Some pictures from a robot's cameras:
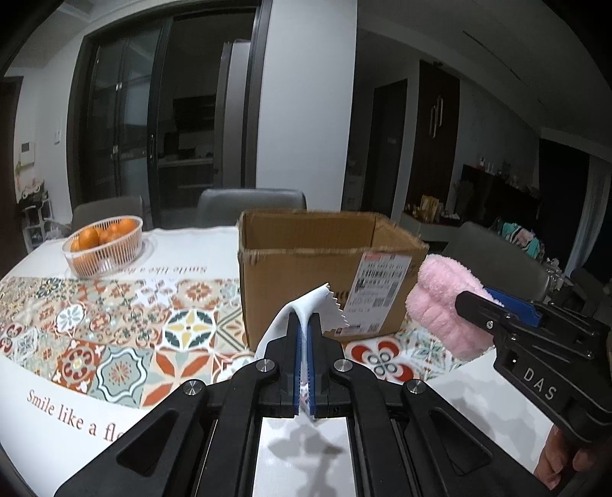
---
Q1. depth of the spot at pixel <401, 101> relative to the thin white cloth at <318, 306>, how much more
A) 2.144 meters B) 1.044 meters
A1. A) 2.144 meters

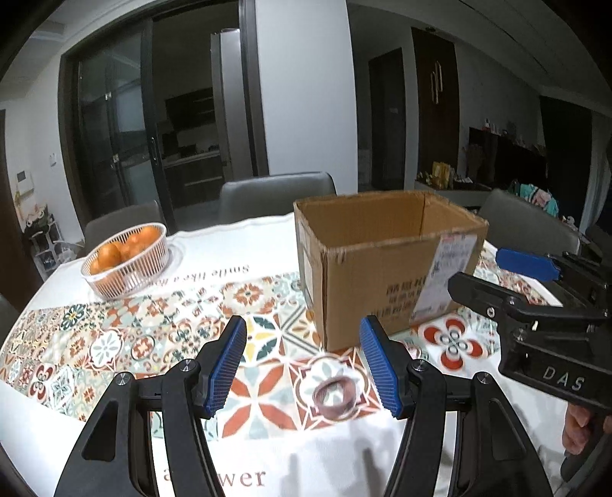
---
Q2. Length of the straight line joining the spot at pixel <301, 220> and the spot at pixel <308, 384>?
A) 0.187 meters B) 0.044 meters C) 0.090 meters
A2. A) 0.187 meters

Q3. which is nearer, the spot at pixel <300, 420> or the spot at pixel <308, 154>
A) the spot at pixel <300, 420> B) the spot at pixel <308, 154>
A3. A) the spot at pixel <300, 420>

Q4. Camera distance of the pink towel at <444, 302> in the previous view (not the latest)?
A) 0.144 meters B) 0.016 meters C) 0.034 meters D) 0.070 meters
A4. A) 0.144 meters

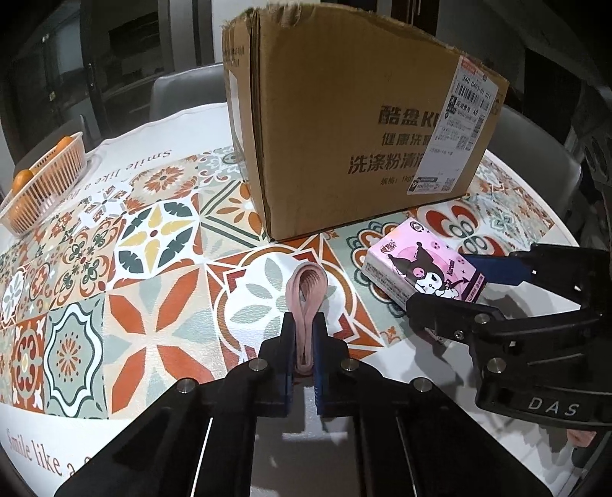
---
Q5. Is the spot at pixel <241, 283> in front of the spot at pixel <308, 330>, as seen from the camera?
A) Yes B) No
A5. B) No

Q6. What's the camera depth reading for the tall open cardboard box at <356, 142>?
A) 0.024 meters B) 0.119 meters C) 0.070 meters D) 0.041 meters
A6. B) 0.119 meters

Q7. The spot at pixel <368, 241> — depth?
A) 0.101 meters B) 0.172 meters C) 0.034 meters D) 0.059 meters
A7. B) 0.172 meters

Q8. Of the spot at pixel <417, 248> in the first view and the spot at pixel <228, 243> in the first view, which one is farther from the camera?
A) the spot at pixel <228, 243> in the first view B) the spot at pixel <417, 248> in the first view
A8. A) the spot at pixel <228, 243> in the first view

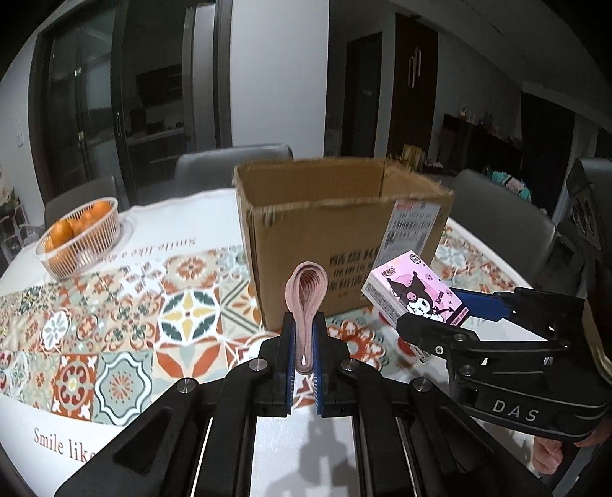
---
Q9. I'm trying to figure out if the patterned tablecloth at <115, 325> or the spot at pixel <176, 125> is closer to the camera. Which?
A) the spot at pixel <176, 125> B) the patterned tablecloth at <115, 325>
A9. B) the patterned tablecloth at <115, 325>

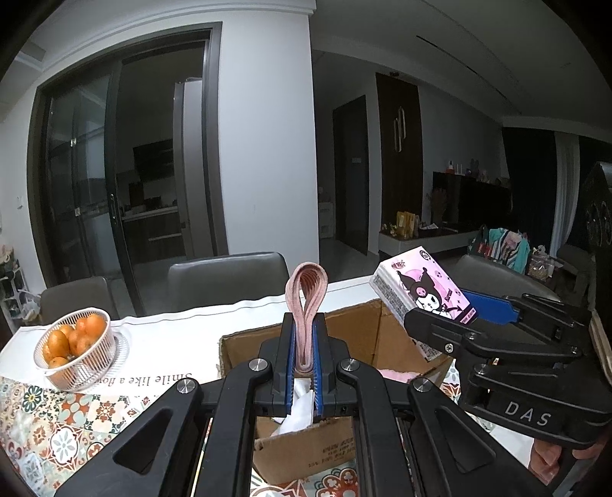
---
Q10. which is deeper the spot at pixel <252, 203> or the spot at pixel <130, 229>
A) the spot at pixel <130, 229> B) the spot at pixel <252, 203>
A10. A) the spot at pixel <130, 229>

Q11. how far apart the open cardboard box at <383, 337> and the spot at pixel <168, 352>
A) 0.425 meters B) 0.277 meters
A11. A) 0.425 meters

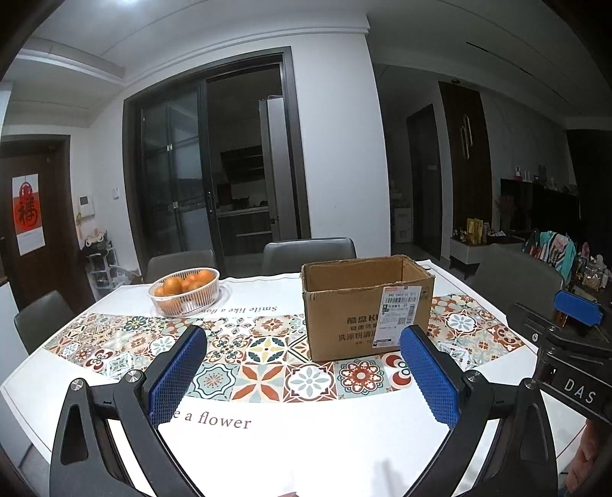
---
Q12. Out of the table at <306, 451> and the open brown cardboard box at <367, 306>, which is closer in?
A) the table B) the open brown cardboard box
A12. A) the table

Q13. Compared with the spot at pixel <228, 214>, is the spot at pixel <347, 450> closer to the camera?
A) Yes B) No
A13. A) Yes

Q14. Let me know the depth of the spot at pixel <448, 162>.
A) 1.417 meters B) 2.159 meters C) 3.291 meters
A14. B) 2.159 meters

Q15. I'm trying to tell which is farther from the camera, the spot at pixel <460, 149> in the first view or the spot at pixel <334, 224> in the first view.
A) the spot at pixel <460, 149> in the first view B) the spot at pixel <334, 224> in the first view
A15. A) the spot at pixel <460, 149> in the first view

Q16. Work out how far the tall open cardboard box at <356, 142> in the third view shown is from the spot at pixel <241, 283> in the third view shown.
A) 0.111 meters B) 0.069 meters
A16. A) 0.111 meters

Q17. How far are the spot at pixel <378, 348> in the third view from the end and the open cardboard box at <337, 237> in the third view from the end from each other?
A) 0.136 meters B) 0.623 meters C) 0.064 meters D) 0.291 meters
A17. A) 0.136 meters

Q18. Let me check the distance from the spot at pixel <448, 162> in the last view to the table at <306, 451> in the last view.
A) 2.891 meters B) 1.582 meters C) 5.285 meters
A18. A) 2.891 meters

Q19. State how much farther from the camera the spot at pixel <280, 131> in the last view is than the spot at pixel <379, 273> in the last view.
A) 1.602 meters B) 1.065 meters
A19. B) 1.065 meters

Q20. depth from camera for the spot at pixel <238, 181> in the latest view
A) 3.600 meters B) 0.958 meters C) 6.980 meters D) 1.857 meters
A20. A) 3.600 meters

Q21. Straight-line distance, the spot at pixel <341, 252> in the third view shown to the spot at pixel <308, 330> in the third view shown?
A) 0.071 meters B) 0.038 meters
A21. A) 0.071 meters

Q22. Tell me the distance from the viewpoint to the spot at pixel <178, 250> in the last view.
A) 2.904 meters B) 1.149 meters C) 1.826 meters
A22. C) 1.826 meters

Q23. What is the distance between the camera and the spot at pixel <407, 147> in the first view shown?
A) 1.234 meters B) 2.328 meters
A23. B) 2.328 meters

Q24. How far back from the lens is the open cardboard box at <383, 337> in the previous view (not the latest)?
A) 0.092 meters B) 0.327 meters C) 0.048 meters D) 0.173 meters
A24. B) 0.327 meters

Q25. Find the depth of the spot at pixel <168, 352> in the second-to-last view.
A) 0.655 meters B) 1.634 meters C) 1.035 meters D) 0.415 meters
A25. D) 0.415 meters

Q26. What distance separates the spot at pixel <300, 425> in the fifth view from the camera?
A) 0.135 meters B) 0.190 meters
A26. B) 0.190 meters

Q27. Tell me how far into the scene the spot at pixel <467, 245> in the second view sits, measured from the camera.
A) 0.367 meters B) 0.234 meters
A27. B) 0.234 meters

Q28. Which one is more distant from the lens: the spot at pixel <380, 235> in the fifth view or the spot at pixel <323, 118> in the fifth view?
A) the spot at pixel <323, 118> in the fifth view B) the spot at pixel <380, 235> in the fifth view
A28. A) the spot at pixel <323, 118> in the fifth view

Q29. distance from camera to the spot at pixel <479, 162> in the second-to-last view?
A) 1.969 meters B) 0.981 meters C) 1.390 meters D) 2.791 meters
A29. D) 2.791 meters

